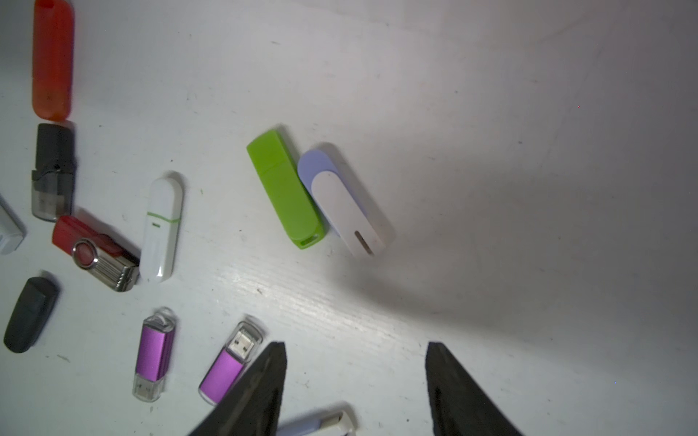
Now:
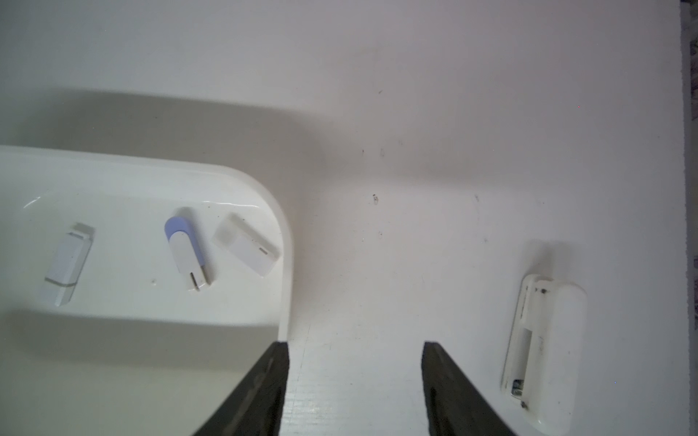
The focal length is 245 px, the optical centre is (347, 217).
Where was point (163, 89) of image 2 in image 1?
out of view
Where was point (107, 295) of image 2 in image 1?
out of view
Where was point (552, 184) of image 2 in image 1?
out of view
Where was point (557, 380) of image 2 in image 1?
out of view
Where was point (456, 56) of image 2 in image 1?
out of view
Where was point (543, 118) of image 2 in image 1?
out of view
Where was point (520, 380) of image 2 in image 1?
out of view
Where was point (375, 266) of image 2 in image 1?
out of view
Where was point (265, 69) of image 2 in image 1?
out of view
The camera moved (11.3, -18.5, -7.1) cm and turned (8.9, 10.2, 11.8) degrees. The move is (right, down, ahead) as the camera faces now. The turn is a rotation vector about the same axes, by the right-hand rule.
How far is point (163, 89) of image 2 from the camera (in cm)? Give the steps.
Match in image 1: out of view, so can't triangulate
Depth by eye: about 21.0 cm
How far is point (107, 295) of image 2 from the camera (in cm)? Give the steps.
Match in image 1: out of view, so can't triangulate
Depth by eye: about 19.9 cm
